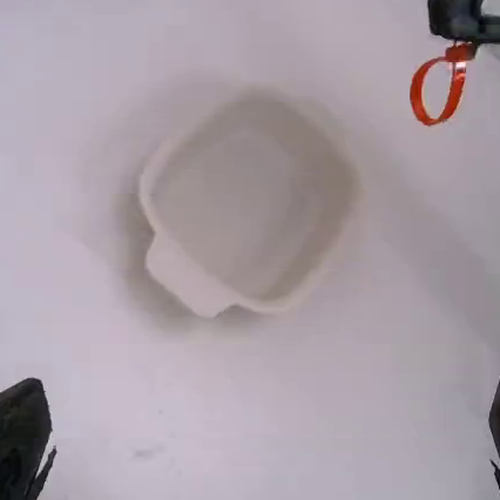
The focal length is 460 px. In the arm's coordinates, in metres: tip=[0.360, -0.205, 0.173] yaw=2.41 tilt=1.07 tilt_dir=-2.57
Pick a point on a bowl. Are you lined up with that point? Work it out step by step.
Bowl: at (249, 201)
Spot straight below the gripper: (111, 473)
Offset right in the picture ≈ 0.076 m
Offset up in the picture ≈ 0.203 m
Picture right, in the arm's axes = (cos(yaw), sin(yaw)) = (cos(2.41), sin(2.41)) = (-0.744, 0.668)
Picture up, in the arm's axes = (-sin(yaw), cos(yaw)) = (-0.668, -0.744)
Move = offset right · picture right + offset up · picture up = 0.076 · (-0.744, 0.668) + 0.203 · (-0.668, -0.744) = (-0.192, -0.100) m
New position = tip + move = (0.360, -0.205) + (-0.192, -0.100) = (0.168, -0.305) m
Distance to move = √((-0.192)² + (-0.100)²) = 0.216 m
Lined up (within 0.02 m)? 0.216 ≥ 0.02, so no
